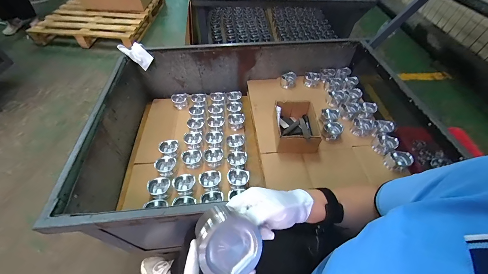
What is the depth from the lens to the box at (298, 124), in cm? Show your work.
Edges: (298, 101), (298, 153)
Physical size across the view: about 20.3 cm
Apparent size = 153 - 101 = 52 px
Focal length: about 210 px
Distance from the camera = focal length * physical size / apparent size = 210 * 20.3 / 52 = 82.0 cm
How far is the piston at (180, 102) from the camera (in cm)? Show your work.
Edges: (170, 99), (187, 99)
Physical size across the view: about 8.3 cm
Apparent size = 187 - 170 = 17 px
Distance from the camera = focal length * physical size / apparent size = 210 * 8.3 / 17 = 102.5 cm
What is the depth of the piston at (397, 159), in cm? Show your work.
Edges: (383, 160), (414, 160)
Physical size across the view: about 10.9 cm
Apparent size = 414 - 383 = 31 px
Distance from the camera = focal length * physical size / apparent size = 210 * 10.9 / 31 = 73.8 cm
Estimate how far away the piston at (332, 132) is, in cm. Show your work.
Edges: (321, 130), (343, 130)
Physical size across the view: about 8.6 cm
Apparent size = 343 - 321 = 22 px
Distance from the camera = focal length * physical size / apparent size = 210 * 8.6 / 22 = 82.1 cm
